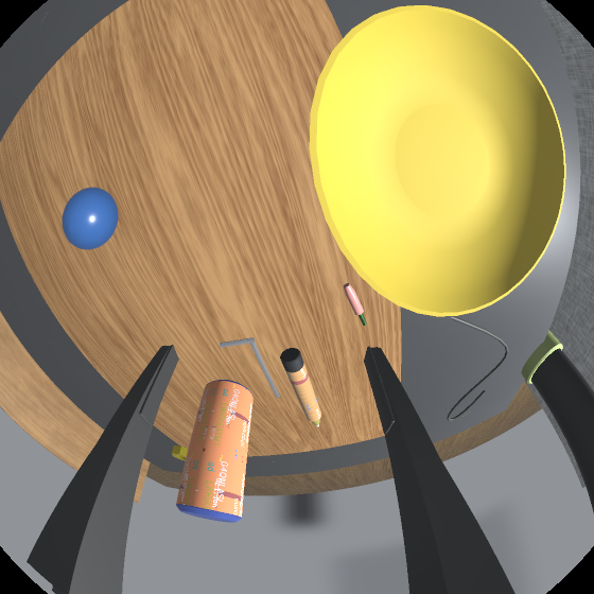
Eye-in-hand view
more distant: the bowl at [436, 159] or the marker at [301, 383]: marker
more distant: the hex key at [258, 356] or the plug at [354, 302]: hex key
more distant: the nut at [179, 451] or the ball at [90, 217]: nut
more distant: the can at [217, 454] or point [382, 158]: can at [217, 454]
